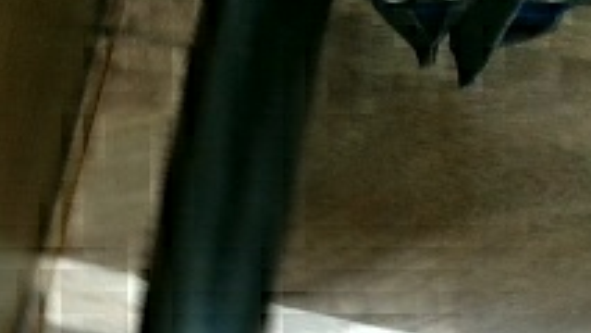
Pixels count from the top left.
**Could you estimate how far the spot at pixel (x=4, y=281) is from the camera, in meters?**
That's 0.188 meters.

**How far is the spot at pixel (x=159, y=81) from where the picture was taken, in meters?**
0.211 meters, roughly.

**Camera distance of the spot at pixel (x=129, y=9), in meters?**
I'd say 0.216 meters.

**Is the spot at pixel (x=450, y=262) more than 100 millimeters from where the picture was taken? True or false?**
true

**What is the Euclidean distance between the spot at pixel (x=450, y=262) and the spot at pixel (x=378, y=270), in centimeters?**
It's about 1.7 centimeters.

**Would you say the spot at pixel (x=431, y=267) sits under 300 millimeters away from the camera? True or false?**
true

